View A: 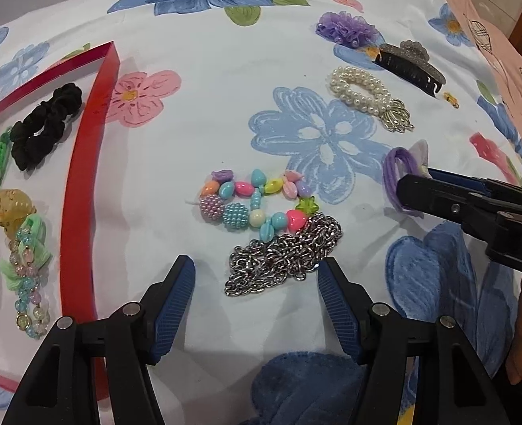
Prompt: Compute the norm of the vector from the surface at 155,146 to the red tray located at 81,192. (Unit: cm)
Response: 5.9 centimetres.

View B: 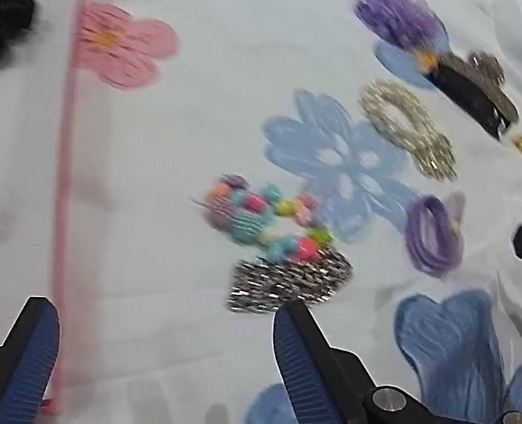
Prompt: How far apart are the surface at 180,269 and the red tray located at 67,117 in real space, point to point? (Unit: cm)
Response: 9.2 centimetres.

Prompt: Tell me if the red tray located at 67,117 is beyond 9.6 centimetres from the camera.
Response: Yes.

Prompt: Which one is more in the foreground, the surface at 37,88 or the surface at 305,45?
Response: The surface at 37,88.

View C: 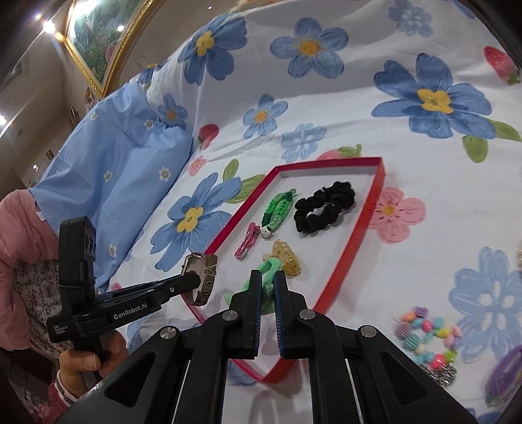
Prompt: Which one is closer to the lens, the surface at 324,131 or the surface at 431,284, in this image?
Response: The surface at 431,284.

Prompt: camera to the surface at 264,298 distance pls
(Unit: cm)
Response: 12.4 centimetres.

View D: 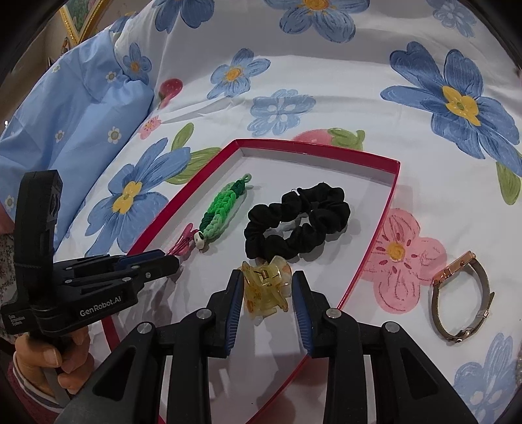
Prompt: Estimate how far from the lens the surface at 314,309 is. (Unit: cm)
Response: 8.2 centimetres.

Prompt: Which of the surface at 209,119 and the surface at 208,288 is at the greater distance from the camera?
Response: The surface at 209,119.

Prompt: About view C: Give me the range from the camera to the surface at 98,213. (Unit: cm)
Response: 57.0 centimetres.

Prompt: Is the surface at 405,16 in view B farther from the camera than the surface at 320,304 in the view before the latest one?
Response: Yes.

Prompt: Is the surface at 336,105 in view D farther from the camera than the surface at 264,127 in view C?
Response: No.

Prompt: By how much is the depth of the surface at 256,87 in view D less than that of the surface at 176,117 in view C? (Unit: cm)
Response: 34.0 centimetres.

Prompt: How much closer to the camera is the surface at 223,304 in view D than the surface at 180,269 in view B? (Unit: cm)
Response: 11.4 centimetres.

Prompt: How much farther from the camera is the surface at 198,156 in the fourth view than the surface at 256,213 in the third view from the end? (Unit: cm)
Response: 5.7 centimetres.

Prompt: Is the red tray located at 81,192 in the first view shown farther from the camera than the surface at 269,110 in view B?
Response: No.

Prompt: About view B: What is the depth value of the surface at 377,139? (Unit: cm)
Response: 31.0 centimetres.

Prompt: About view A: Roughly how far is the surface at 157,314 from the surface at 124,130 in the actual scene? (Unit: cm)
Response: 14.1 centimetres.

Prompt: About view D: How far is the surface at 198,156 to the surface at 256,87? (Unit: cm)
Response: 16.6 centimetres.

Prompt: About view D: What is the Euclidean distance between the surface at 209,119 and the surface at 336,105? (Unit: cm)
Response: 23.2 centimetres.

